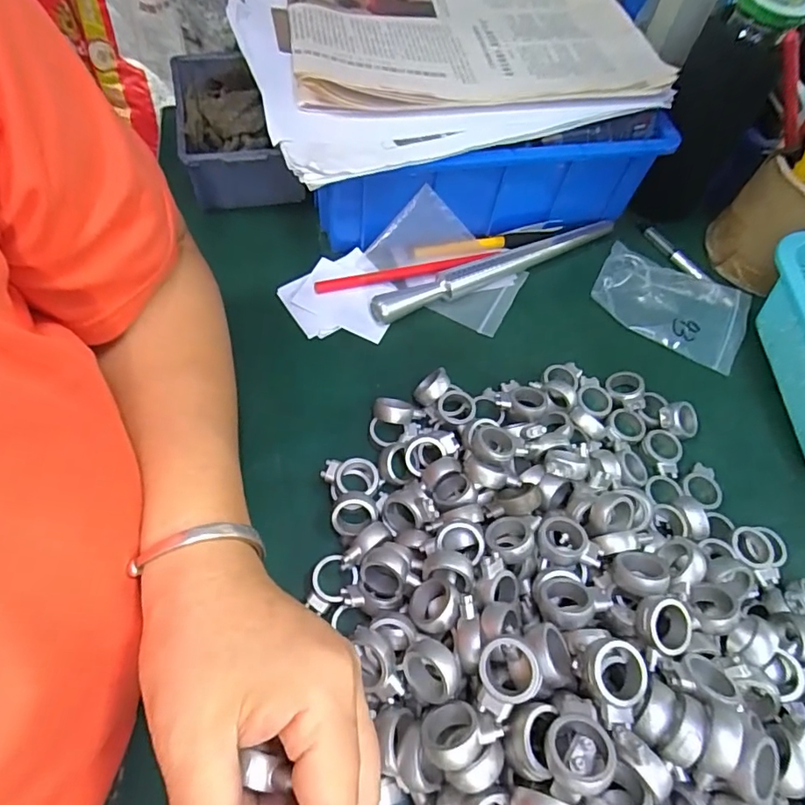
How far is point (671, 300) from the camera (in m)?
0.408
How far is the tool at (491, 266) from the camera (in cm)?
41.5
